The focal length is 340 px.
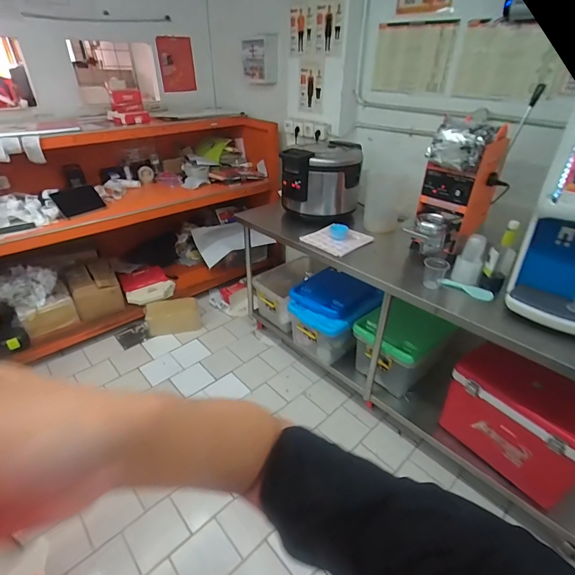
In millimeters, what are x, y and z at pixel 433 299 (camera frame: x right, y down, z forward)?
(589, 50, 1392)

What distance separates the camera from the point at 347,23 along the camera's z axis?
5.713ft

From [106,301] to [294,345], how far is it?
1267mm

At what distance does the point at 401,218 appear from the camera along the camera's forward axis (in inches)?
67.86

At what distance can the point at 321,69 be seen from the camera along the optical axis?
193.5cm

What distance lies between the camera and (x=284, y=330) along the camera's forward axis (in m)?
2.141

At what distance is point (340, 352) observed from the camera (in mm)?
1852

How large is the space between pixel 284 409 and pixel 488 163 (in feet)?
4.909

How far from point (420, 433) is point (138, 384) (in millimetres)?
1597

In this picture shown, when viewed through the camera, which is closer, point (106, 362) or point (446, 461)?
point (446, 461)

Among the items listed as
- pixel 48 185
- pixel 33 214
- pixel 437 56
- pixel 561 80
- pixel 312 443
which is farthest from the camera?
pixel 48 185

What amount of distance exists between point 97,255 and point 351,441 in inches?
84.70

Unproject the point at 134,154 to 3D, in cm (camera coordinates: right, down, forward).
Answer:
(-112.1, -97.3, 252.8)

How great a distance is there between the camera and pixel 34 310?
2.053 metres

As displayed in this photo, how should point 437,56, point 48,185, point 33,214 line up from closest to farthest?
point 437,56 → point 33,214 → point 48,185

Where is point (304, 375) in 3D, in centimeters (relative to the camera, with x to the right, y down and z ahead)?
(9.7, 51.2, 201.0)

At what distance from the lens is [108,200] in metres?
2.190

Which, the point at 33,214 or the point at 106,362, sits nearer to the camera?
the point at 33,214

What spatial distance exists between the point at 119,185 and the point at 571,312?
8.253 feet

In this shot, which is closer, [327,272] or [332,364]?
[332,364]

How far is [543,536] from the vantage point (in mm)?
1336

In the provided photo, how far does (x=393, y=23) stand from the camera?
169.4 centimetres

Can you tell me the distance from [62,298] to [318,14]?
2200 mm
